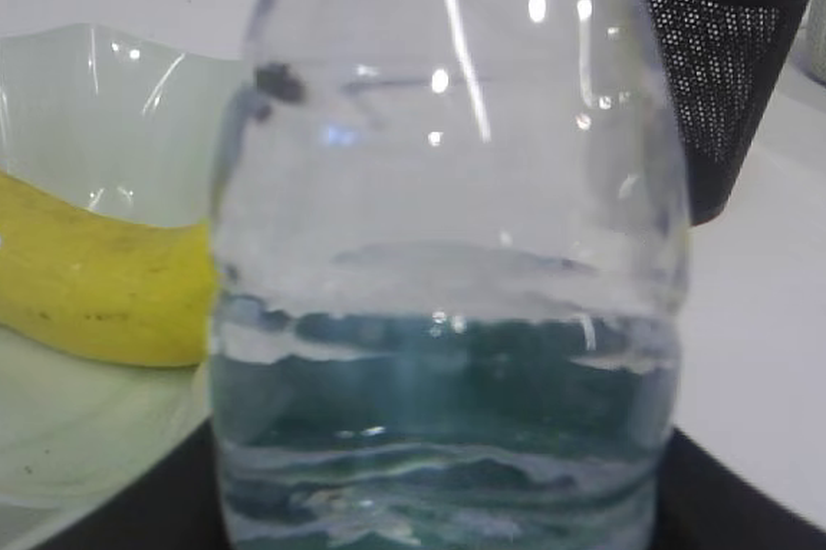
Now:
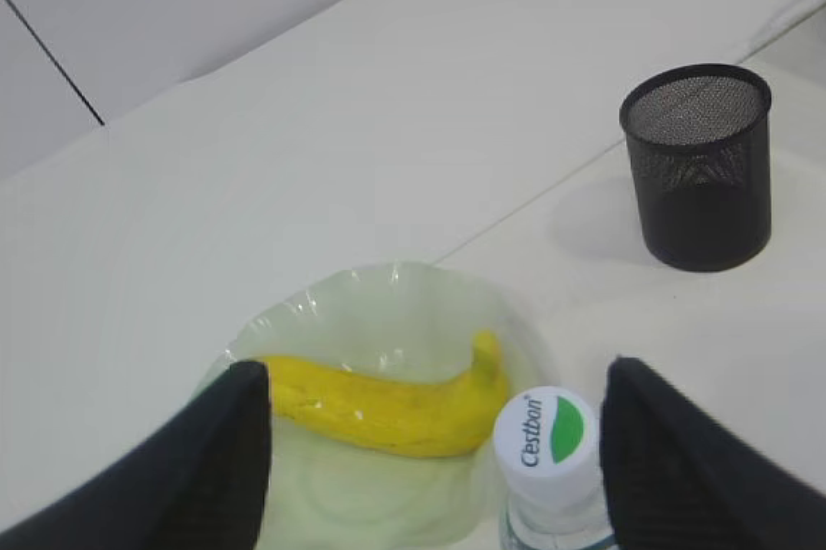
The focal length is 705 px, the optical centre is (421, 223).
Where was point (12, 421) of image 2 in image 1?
out of view
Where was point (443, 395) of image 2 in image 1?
[185, 234]
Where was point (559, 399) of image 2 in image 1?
moved
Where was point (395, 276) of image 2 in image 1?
[170, 68]
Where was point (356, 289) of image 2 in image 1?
[92, 68]
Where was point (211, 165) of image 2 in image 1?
out of view
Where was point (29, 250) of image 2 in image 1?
out of view
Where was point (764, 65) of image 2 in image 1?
hidden
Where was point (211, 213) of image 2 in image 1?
out of view
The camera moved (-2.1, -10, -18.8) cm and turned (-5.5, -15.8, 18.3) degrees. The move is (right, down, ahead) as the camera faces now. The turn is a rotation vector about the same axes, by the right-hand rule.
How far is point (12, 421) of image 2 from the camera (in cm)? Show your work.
Same point in image 1: out of view, so can't triangulate
Estimated depth ≈ 56.7 cm
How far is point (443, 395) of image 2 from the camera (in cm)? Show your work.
Same point in image 1: (185, 234)
Lens distortion: small
With the camera's turn undone = (185, 234) rotated by (5.5, 15.8, -18.3) degrees = (389, 208)
Disparity in y = 208 − 395 = -187 px
Pixels from centre = 208 − 223 = -15 px
Depth = (focal length × move down − pixels from centre × move ahead) ÷ disparity = (705 × (-10) − (-15) × (-18.8)) ÷ (-187) = (-7050 − 282) ÷ (-187) = -7332 ÷ (-187) = 39.2 cm
